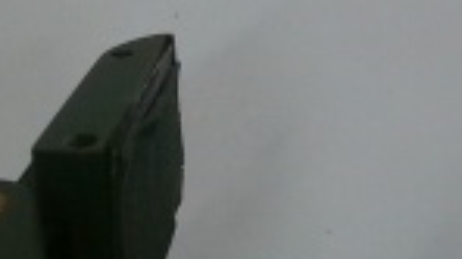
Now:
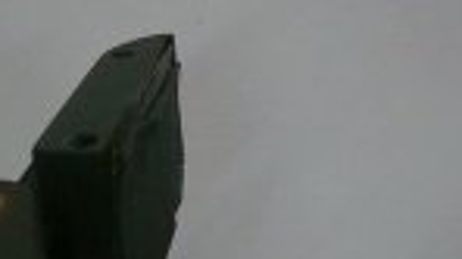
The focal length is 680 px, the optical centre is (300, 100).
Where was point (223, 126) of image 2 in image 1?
[205, 133]
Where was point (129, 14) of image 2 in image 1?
[101, 12]
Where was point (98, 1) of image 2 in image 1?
out of view
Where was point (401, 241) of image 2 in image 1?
[402, 255]
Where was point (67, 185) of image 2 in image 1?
on the gripper
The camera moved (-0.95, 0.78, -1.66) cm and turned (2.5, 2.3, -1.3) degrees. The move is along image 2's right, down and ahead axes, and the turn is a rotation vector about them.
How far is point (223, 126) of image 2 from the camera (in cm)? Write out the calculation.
Same point in image 1: (205, 133)
Lens distortion: small
Corrected for the turn = (205, 133) rotated by (-2.5, -2.3, 1.3) degrees = (176, 161)
Disparity in x = 176 - 223 = -47 px
Pixels from centre = 176 - 300 = -124 px
Depth = (focal length · move right - pixels from centre · move ahead) / disparity = (680 · (-0.95) - (-124) · (-1.66)) / (-47) = (-646 - 205.84) / (-47) = -851.84 / (-47) = 18.1 cm
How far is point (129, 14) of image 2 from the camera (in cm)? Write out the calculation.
Same point in image 1: (101, 12)
Lens distortion: small
Corrected for the turn = (101, 12) rotated by (-2.5, -2.3, 1.3) degrees = (74, 36)
Disparity in x = 74 - 129 = -55 px
Pixels from centre = 74 - 300 = -226 px
Depth = (focal length · move right - pixels from centre · move ahead) / disparity = (680 · (-0.95) - (-226) · (-1.66)) / (-55) = (-646 - 375.16) / (-55) = -1021.16 / (-55) = 18.6 cm
